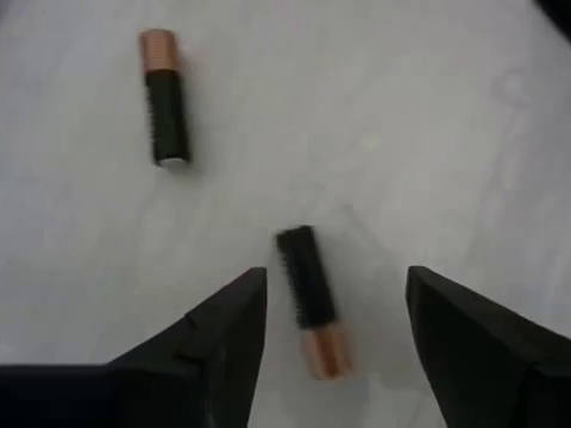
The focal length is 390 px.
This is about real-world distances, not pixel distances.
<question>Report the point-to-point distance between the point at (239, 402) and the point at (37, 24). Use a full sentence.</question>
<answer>Between the point at (239, 402) and the point at (37, 24), the distance is 0.163 m.</answer>
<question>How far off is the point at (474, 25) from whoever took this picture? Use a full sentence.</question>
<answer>The depth of the point at (474, 25) is 0.141 m.</answer>
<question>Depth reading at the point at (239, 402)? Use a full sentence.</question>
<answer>The range from the camera to the point at (239, 402) is 0.078 m.</answer>
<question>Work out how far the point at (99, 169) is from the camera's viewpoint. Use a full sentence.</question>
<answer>Looking through the camera, the point at (99, 169) is about 0.145 m away.</answer>
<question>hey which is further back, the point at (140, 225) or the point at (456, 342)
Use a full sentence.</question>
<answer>Comparing the point at (456, 342) and the point at (140, 225), the more distant object is the point at (140, 225).</answer>
